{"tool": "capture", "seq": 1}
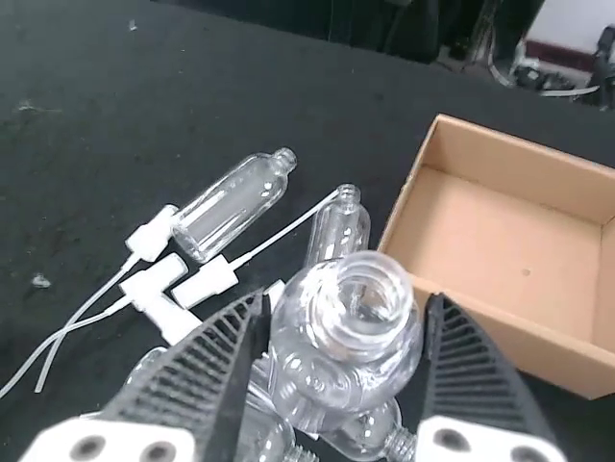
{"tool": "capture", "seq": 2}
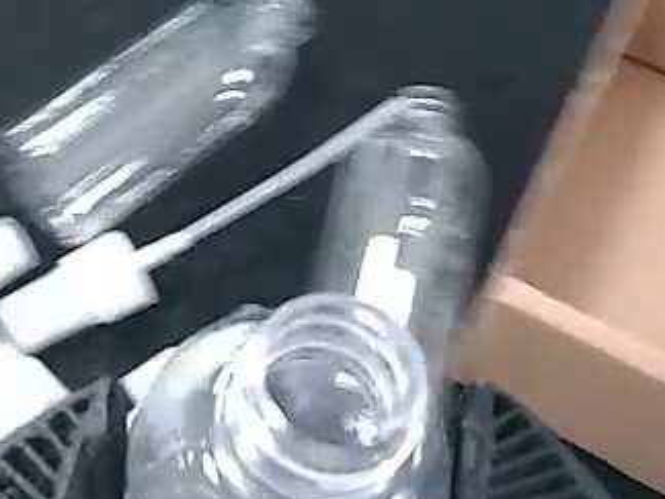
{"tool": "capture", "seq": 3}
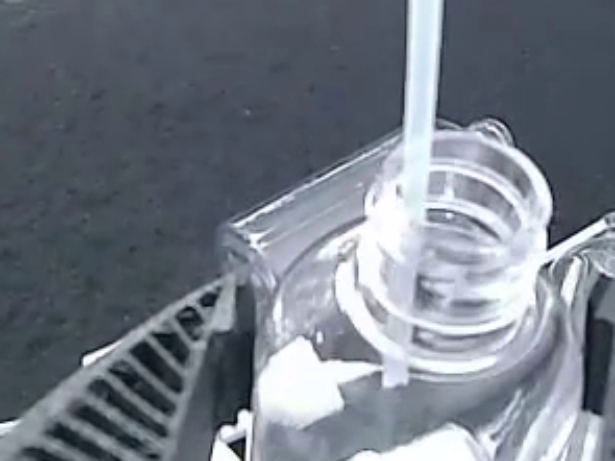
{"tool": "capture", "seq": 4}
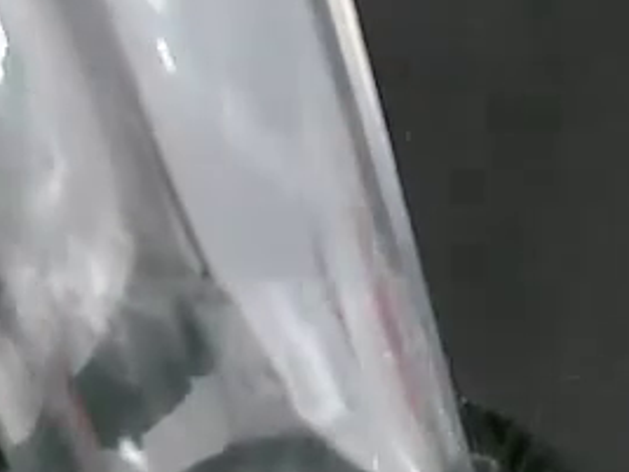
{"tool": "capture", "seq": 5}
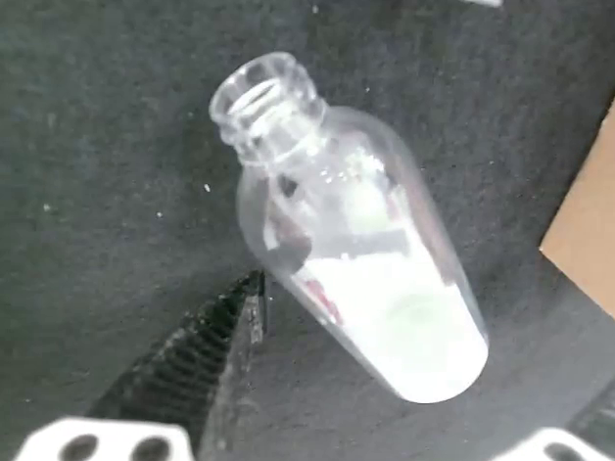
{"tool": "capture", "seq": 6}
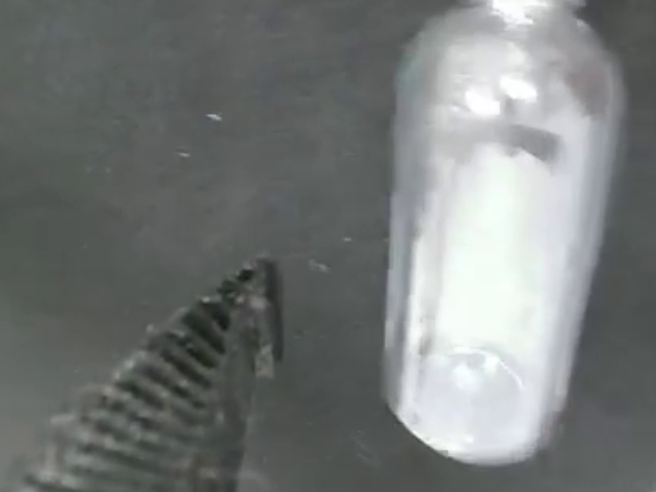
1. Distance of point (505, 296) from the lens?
Roughly 190 millimetres.
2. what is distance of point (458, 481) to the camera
Roughly 229 millimetres.
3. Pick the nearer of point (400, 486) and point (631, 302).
Point (631, 302).
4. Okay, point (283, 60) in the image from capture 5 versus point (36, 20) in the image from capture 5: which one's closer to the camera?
Point (36, 20) in the image from capture 5.
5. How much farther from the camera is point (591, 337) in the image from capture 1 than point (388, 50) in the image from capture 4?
110 millimetres.
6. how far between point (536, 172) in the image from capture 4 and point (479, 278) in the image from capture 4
Roughly 21 millimetres.
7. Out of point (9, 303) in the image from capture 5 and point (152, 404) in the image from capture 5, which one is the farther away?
Point (9, 303) in the image from capture 5.
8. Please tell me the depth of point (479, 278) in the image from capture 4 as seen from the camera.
Roughly 191 millimetres.
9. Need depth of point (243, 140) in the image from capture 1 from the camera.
Roughly 380 millimetres.
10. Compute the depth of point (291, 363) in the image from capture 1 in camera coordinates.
Roughly 126 millimetres.
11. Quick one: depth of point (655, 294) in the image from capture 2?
Roughly 294 millimetres.
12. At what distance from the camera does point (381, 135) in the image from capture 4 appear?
Roughly 181 millimetres.
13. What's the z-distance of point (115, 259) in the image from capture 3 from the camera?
Roughly 323 millimetres.
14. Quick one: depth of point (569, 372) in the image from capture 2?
Roughly 232 millimetres.
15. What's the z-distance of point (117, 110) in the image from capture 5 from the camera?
Roughly 95 millimetres.
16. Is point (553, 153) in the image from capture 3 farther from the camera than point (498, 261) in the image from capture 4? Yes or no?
Yes.
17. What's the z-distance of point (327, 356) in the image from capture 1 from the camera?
Roughly 121 millimetres.
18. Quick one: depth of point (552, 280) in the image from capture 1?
Roughly 310 millimetres.
